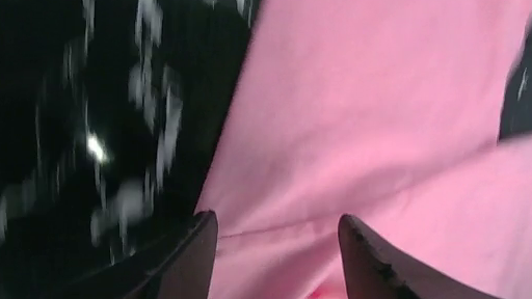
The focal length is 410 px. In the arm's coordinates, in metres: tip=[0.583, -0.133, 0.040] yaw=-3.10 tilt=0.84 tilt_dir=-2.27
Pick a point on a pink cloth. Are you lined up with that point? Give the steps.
Pink cloth: at (389, 36)
Where the gripper would land if lowered vertically: (251, 210)
Offset right in the picture ≈ 0.072 m
Offset up in the picture ≈ 0.068 m
Picture right, in the arm's axes = (cos(yaw), sin(yaw)) = (cos(-3.10), sin(-3.10)) = (-0.999, -0.042)
Picture up, in the arm's axes = (-sin(yaw), cos(yaw)) = (0.042, -0.999)
Move = offset right × picture right + offset up × picture up = 0.072 × (-0.999, -0.042) + 0.068 × (0.042, -0.999) = (-0.069, -0.071) m
New position = tip + move = (0.583, -0.133) + (-0.069, -0.071) = (0.514, -0.204) m
Distance to move = √((-0.069)² + (-0.071)²) = 0.099 m
Lined up (within 0.02 m)? 0.099 ≥ 0.02, so no
